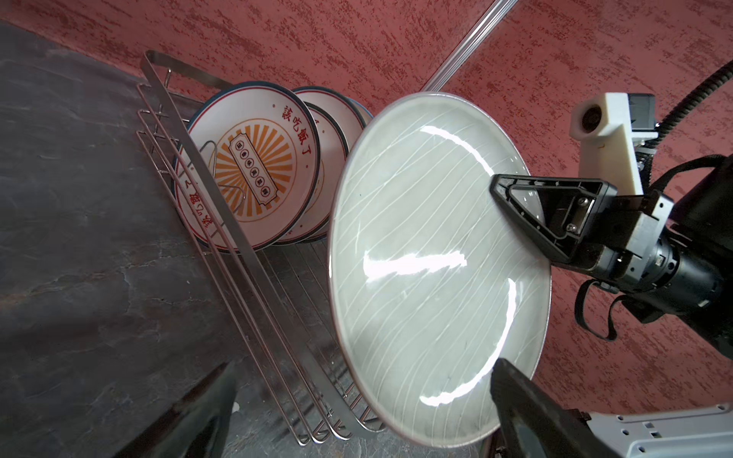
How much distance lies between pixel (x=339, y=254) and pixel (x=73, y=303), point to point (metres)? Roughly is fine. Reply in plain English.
The distance from pixel (x=339, y=254) to pixel (x=73, y=303) is 0.23 meters.
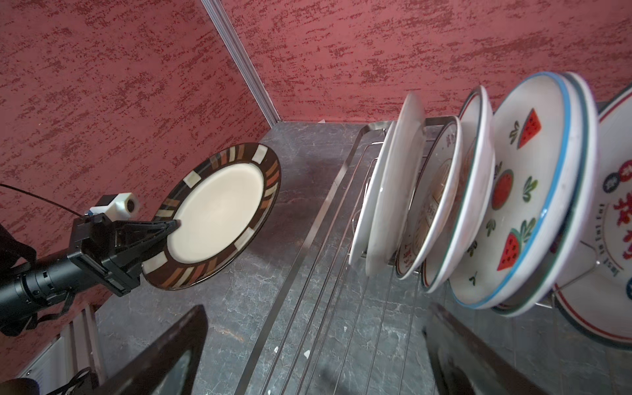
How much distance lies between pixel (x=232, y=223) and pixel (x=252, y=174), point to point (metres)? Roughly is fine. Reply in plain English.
The distance from pixel (x=232, y=223) to pixel (x=252, y=174) is 0.08 meters.
